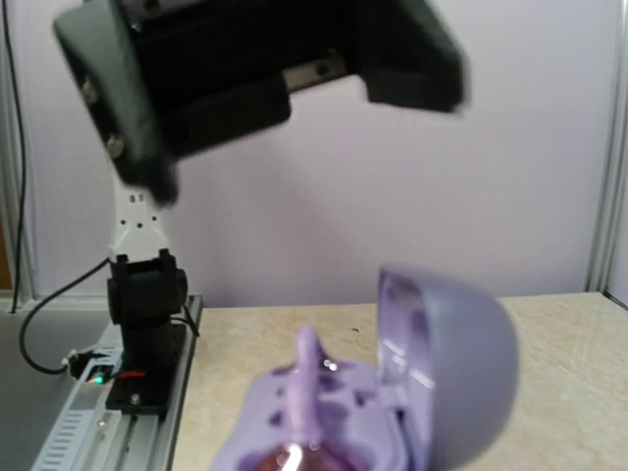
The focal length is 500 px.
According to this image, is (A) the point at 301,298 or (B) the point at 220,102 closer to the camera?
(B) the point at 220,102

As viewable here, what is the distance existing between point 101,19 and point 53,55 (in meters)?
0.668

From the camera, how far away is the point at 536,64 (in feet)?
2.512

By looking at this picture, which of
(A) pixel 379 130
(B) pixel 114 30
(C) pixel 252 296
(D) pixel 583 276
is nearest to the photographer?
(B) pixel 114 30

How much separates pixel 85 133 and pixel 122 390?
0.404 meters

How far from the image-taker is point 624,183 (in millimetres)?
815

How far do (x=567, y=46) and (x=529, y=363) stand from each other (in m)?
0.531

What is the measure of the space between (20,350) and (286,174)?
1.493 feet

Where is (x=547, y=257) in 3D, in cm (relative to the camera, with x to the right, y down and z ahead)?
(44.0, 4.0, 87.3)

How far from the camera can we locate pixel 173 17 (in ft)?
0.545

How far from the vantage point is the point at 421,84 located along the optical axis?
0.153 meters

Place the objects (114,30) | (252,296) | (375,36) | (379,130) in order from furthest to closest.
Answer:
(252,296), (379,130), (375,36), (114,30)

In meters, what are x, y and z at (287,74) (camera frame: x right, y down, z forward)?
(-0.009, -0.063, 0.191)

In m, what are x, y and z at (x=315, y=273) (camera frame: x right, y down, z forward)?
(0.011, 0.062, 0.829)

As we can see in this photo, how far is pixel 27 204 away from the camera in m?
0.739

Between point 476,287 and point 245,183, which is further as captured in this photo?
point 476,287

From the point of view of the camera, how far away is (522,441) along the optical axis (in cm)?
47.0

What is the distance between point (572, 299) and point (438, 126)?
1.264ft

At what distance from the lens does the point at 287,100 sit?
190mm

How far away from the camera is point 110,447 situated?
448 millimetres

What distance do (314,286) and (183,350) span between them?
27.4 centimetres

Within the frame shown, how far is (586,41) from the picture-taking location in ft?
2.504

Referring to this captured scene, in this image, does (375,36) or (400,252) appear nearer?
(375,36)
